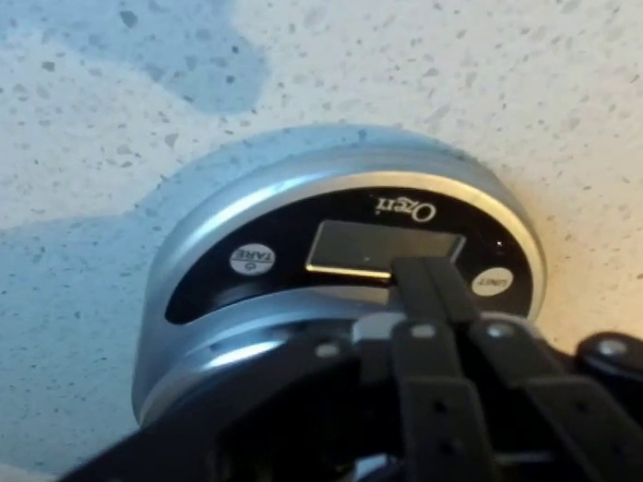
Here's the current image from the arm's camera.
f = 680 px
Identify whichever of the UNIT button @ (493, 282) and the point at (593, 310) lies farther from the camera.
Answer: The point at (593, 310)
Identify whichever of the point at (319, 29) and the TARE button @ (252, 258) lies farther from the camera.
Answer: The TARE button @ (252, 258)
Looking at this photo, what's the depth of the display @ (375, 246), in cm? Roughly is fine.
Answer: 23 centimeters
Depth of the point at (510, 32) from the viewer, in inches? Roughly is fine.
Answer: 8 inches
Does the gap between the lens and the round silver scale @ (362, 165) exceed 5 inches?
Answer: Yes
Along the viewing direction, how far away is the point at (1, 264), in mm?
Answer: 241 millimeters
